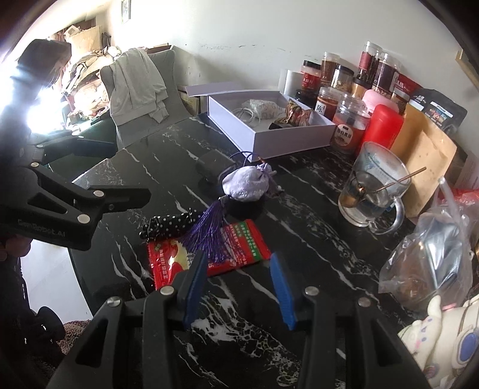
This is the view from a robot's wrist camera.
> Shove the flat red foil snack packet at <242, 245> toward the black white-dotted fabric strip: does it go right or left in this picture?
left
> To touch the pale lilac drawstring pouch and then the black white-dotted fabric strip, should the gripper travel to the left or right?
left
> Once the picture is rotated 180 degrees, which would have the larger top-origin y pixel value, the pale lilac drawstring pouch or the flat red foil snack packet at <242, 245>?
the pale lilac drawstring pouch
